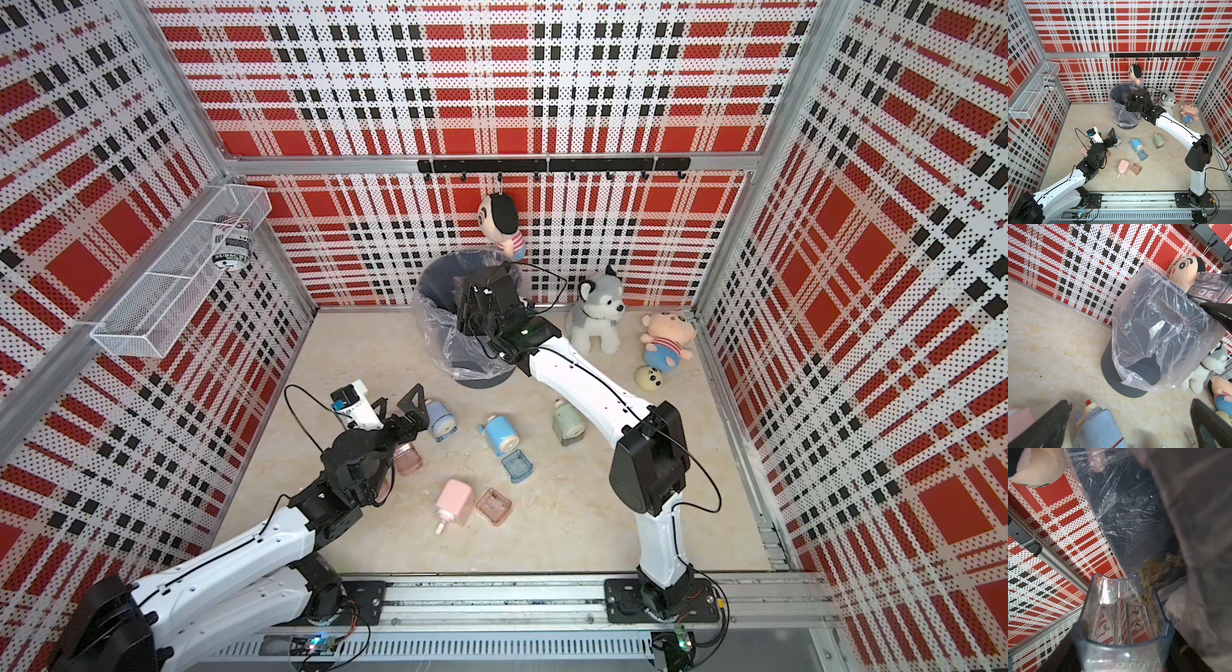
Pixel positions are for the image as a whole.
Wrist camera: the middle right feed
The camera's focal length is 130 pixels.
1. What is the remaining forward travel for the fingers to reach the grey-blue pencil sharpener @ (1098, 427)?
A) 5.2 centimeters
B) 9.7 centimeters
A) 5.2 centimeters
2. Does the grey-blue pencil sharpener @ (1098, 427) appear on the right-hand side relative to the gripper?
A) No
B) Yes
A) No
